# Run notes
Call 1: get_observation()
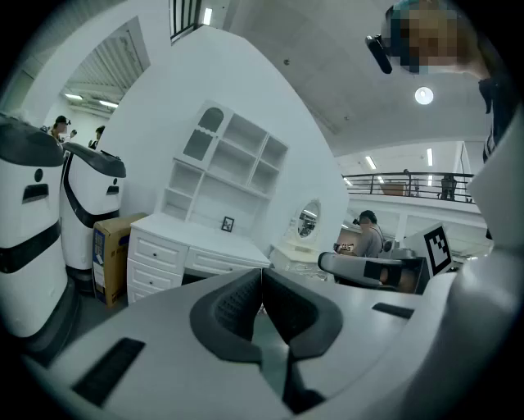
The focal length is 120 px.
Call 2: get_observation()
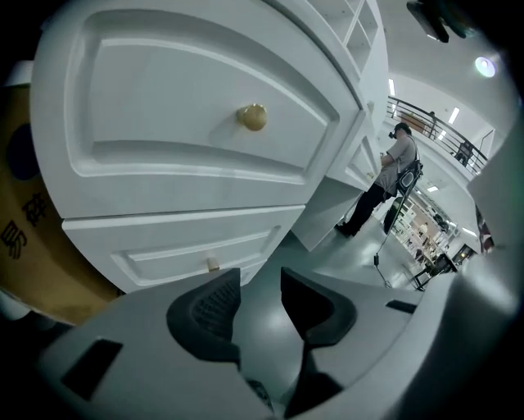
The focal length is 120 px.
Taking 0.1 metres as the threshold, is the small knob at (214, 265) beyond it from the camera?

Yes

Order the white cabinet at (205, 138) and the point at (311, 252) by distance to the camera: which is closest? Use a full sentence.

The white cabinet at (205, 138) and the point at (311, 252) differ in depth, and the closer of them is the white cabinet at (205, 138).

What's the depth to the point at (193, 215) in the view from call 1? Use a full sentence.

In camera coordinates, the point at (193, 215) in the view from call 1 has a depth of 1.26 metres.

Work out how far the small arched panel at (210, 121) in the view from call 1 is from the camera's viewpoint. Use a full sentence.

Seen from the camera, the small arched panel at (210, 121) in the view from call 1 lies at a depth of 0.99 metres.

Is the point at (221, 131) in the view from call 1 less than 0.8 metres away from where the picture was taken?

No

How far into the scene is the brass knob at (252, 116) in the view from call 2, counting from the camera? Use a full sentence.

The brass knob at (252, 116) in the view from call 2 lies at roughly 0.07 metres from the camera.

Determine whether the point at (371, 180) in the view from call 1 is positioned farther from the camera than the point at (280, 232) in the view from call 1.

Yes

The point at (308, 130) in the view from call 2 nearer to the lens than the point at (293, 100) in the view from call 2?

No

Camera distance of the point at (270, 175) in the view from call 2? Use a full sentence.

The range from the camera to the point at (270, 175) in the view from call 2 is 0.15 metres.

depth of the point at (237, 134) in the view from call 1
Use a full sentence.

The point at (237, 134) in the view from call 1 is at a depth of 1.34 metres.

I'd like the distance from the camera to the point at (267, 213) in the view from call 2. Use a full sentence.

From where the picture was taken, the point at (267, 213) in the view from call 2 is about 0.20 metres away.

